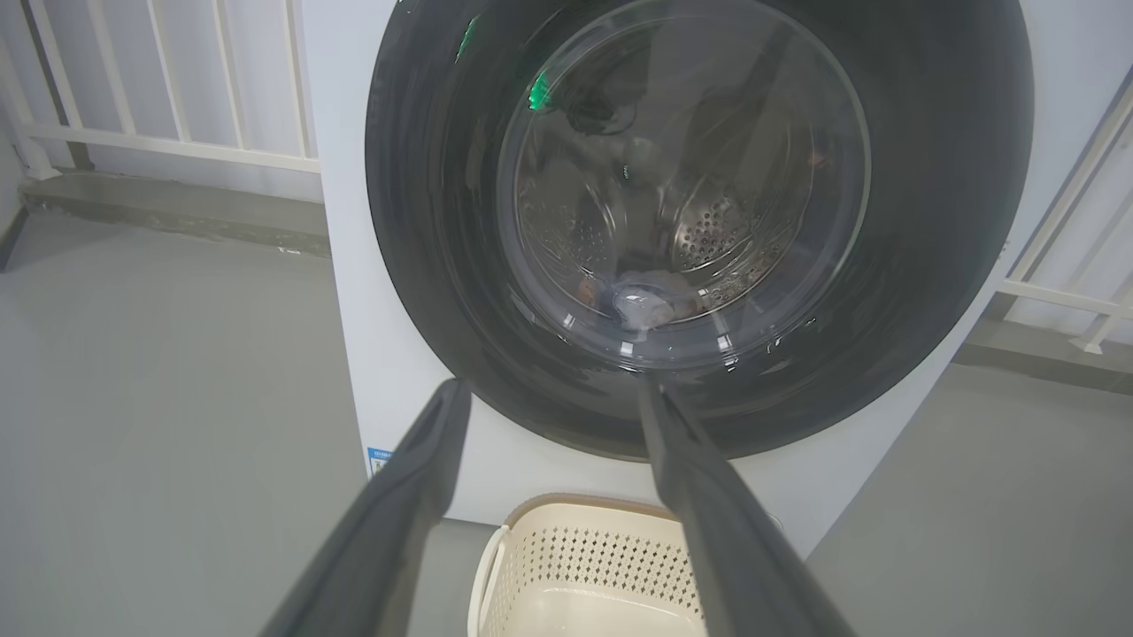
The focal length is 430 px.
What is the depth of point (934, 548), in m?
0.684
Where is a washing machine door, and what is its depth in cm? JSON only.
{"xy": [442, 221], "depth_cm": 38.3}
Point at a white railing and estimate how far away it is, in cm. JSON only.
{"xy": [178, 105], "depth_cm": 101.5}
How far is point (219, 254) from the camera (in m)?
1.109
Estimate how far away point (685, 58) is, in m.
0.316
